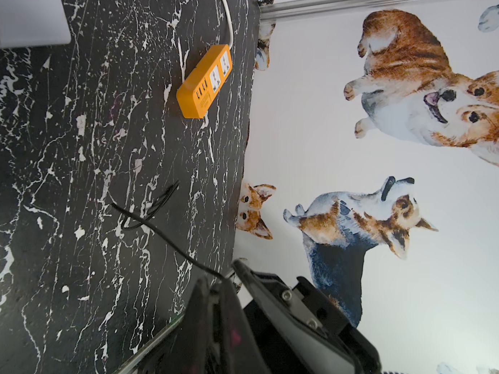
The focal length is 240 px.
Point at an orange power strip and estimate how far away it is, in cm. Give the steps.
Pixel: (199, 90)
Edge pixels: (191, 72), (219, 89)
Apparent size = sqrt((219 - 191)**2 + (89 - 72)**2) = 33 px
Real size ~ 5.7 cm
Depth = focal length * real size / apparent size = 240 * 5.7 / 33 = 41.5 cm
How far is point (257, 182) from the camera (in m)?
0.733
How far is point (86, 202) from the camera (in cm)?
25.2
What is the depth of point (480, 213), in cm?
51.9
